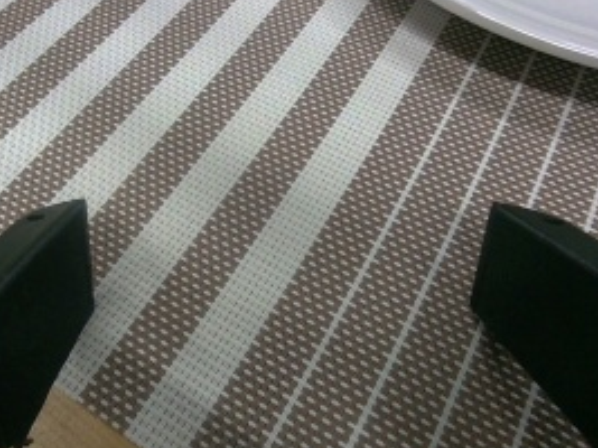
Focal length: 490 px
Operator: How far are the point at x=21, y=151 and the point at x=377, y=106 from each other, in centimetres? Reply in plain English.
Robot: Taking depth into account, the point at x=21, y=151 and the point at x=377, y=106 are 9.1 cm apart.
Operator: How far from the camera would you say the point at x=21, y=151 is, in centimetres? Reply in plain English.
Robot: From the viewpoint of this photo, the point at x=21, y=151 is 11.2 cm away.
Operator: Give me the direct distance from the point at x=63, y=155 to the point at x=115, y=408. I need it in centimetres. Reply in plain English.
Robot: From the point at x=63, y=155 to the point at x=115, y=408 it is 6.1 cm.
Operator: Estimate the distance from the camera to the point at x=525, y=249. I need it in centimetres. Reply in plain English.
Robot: The camera is separated from the point at x=525, y=249 by 8.1 cm.
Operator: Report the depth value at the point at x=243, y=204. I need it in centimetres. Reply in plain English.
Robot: The z-distance from the camera to the point at x=243, y=204 is 11.2 cm.
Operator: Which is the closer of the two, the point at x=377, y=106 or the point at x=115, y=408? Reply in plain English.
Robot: Depth-wise, of the point at x=377, y=106 and the point at x=115, y=408, the nearer is the point at x=115, y=408.
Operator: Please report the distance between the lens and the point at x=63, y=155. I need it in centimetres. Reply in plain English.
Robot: The range from the camera to the point at x=63, y=155 is 11.2 cm.
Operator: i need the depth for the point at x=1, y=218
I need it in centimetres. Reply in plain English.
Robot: Along the camera's viewing axis, the point at x=1, y=218 is 10.3 cm out.
